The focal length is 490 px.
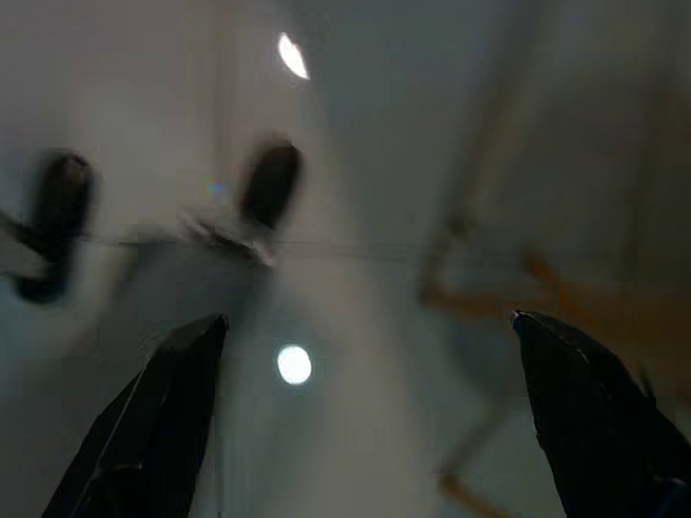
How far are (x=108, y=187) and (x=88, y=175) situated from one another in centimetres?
2.9

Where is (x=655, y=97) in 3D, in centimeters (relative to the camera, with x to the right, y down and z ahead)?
(53.8, -28.0, 85.6)

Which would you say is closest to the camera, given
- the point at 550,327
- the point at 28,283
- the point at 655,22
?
the point at 550,327

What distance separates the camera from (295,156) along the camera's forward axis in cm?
62.3

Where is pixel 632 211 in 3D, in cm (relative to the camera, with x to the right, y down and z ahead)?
(50.2, -8.3, 86.2)

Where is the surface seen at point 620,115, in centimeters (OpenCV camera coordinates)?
(47.4, -24.7, 84.7)

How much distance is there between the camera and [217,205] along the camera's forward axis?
60.8 centimetres

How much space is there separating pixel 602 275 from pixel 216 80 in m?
0.701

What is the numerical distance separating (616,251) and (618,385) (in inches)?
34.83

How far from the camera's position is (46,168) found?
22.79 inches

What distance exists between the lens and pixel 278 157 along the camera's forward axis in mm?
619

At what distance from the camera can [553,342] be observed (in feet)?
0.323

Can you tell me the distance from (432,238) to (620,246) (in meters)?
0.397

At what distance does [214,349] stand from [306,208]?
549mm

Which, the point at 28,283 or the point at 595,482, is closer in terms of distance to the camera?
the point at 595,482

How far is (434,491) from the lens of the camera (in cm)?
76.9

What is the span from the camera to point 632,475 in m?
0.071

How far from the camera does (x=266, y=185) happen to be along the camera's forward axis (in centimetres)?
61.8

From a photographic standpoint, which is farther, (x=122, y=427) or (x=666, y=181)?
(x=666, y=181)

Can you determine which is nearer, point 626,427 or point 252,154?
point 626,427

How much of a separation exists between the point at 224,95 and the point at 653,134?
735 mm

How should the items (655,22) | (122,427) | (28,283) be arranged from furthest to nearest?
(655,22), (28,283), (122,427)

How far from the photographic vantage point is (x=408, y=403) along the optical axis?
0.755 meters
